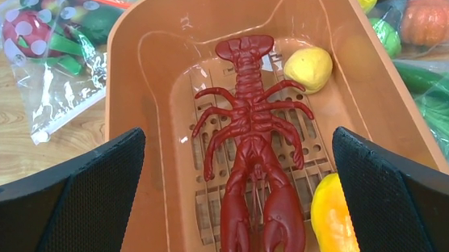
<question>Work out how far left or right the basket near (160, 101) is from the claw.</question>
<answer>Approximately 0.111 metres left.</answer>
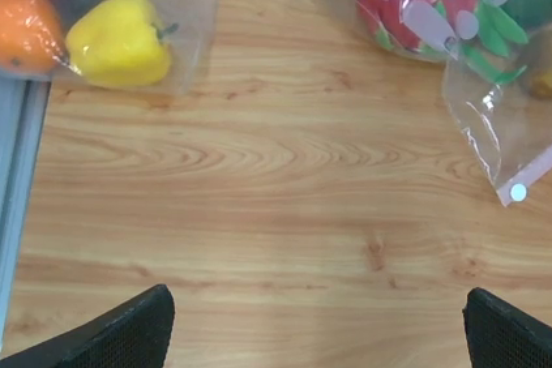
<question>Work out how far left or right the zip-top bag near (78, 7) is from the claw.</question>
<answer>Approximately 0.219 metres left.</answer>
